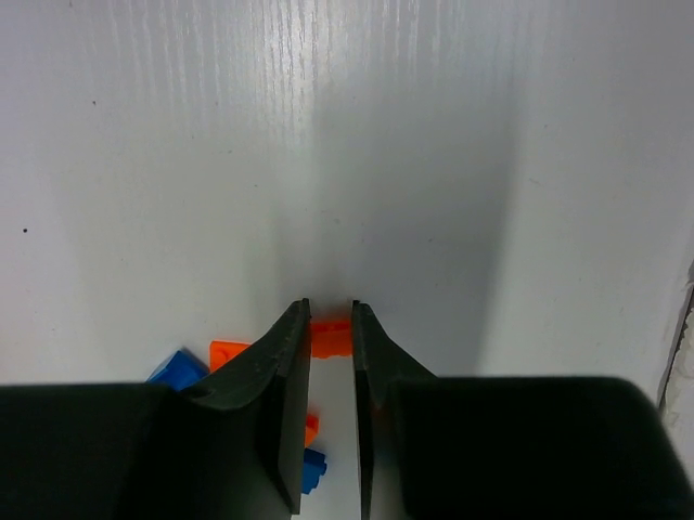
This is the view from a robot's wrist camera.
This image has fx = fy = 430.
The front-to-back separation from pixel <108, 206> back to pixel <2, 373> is 0.023 metres.
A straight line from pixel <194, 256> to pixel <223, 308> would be 0.021 metres long.
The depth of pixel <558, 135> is 0.130 metres.
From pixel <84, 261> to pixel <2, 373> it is 0.062 metres.
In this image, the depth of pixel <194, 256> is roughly 0.144 metres.
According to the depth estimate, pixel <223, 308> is 0.151 metres from the camera.
